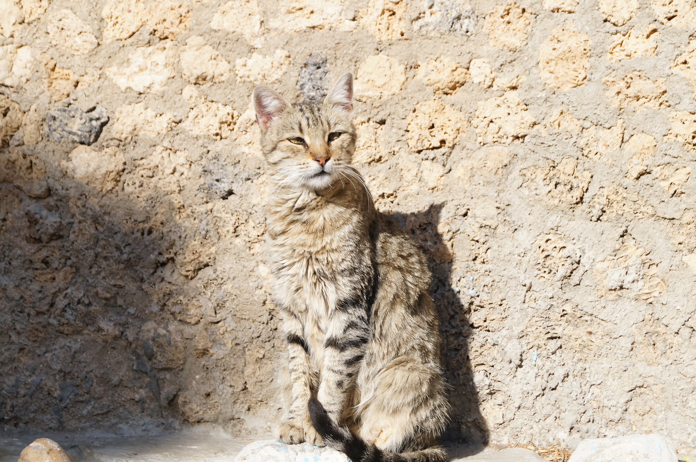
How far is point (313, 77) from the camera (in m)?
2.053
